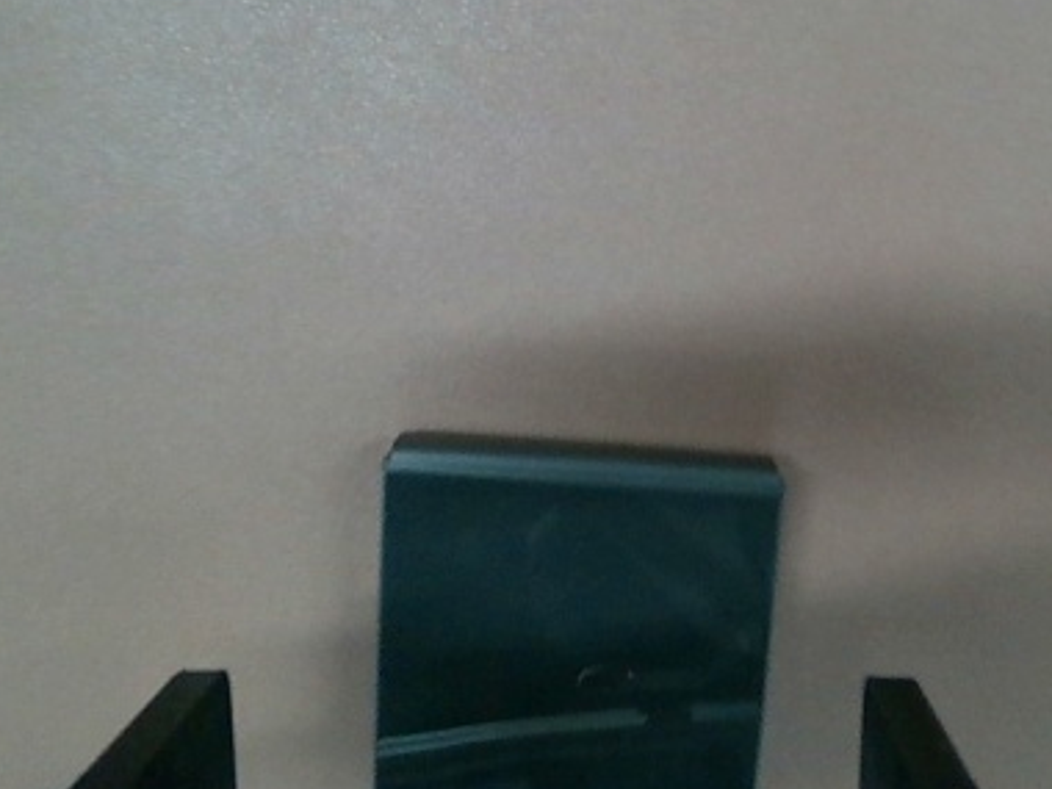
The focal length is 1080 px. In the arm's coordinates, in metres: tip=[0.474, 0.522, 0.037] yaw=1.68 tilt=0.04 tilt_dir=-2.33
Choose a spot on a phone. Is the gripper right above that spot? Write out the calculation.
Phone: pixel (577, 660)
Spot straight below the gripper: (569, 630)
Gap right in the image ~ 0.001 m
Gap up in the image ~ -0.005 m
Image right, in the arm's axes = (cos(yaw), sin(yaw)) = (cos(1.68), sin(1.68)) = (-0.109, 0.994)
Image up, in the arm's axes = (-sin(yaw), cos(yaw)) = (-0.994, -0.109)
Move = gap right * image right + gap up * image up = 0.001 * (-0.109, 0.994) + (-0.005) * (-0.994, -0.109) = (0.005, 0.002) m
New position = tip + move = (0.474, 0.522) + (0.005, 0.002) = (0.479, 0.524) m
Length of the move = sqrt(0.005**2 + 0.002**2) = 0.005 m
Lined up (within 0.02 m)? 0.005 < 0.02, so yes
